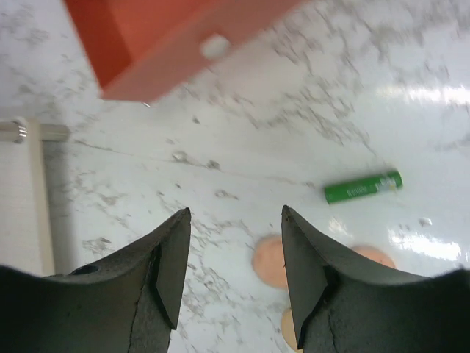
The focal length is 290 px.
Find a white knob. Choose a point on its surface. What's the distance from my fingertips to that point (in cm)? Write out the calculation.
Where the fingertips would meet: pixel (235, 214), depth ≈ 14.9 cm
White knob: pixel (216, 45), depth ≈ 21.4 cm
Forward = object depth - fingertip depth = 21.4 - 14.9 = 6.5 cm
Right of the fingertips ≈ -1.5 cm
Down from the fingertips ≈ -11.7 cm
Straight-line distance = √(forward² + right² + down²) = √(6.5² + (-1.5)² + (-11.7)²) = 13.5 cm
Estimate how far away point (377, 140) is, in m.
0.27
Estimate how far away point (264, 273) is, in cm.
32.1
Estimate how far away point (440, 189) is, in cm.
25.9
